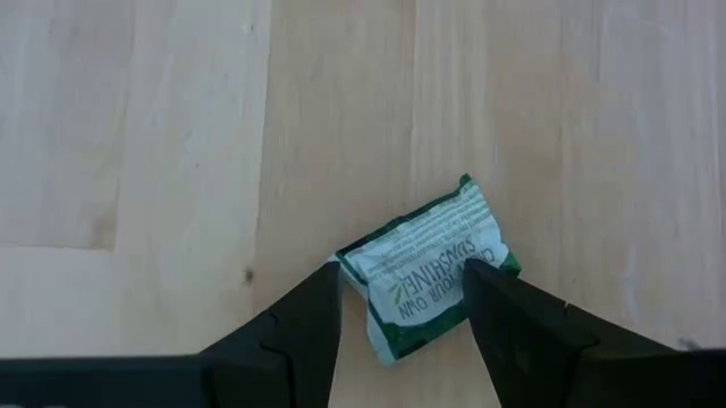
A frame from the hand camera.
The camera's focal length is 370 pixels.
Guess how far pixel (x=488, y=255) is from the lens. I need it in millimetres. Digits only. 109
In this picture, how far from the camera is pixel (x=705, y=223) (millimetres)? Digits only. 112
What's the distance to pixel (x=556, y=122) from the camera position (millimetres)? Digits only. 116
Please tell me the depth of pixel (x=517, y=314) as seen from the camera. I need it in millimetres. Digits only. 75
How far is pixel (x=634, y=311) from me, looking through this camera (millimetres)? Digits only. 111
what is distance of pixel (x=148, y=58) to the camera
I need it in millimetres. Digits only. 124
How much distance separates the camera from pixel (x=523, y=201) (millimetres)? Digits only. 115
